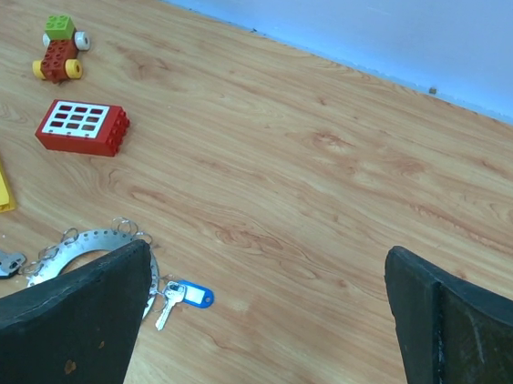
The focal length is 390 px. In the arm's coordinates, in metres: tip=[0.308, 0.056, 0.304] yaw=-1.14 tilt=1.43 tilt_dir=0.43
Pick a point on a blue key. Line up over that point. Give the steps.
Blue key: pixel (200, 297)
Where the gripper would land: (267, 369)
Error right in the image ≈ -0.076 m
Error up in the image ≈ 0.074 m
Image right, in the arm's axes = (cos(yaw), sin(yaw)) = (cos(-1.14), sin(-1.14)) = (0.418, -0.909)
Image up, in the arm's axes = (-sin(yaw), cos(yaw)) = (0.909, 0.418)
Move = error right × image right + error up × image up = -0.076 × (0.418, -0.909) + 0.074 × (0.909, 0.418) = (0.035, 0.100) m
Goal = tip + move = (0.308, 0.056) + (0.035, 0.100) = (0.343, 0.156) m
Length of the move = √(0.035² + 0.100²) = 0.106 m
Lined up already (within 0.02 m)? 0.106 ≥ 0.02, so no
